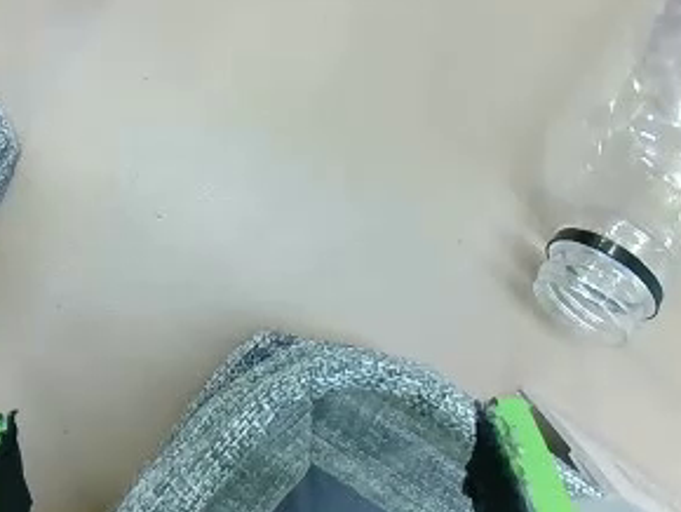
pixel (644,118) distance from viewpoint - 29.2 centimetres
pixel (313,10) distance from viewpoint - 27.8 centimetres
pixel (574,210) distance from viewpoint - 30.0 centimetres
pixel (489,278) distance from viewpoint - 28.9 centimetres
